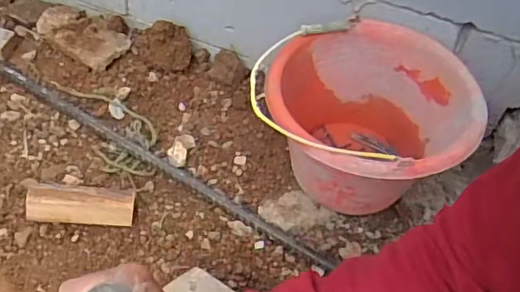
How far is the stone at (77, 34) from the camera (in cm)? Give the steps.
Endpoints: (45, 10), (124, 53)
Physical span: about 18.1 cm
Apparent span = sqrt((124 - 45)^2 + (53 - 10)^2) = 90 px
Focal length: about 530 px
Depth = focal length * physical span / apparent span = 530 * 18.1 / 90 = 106.6 cm
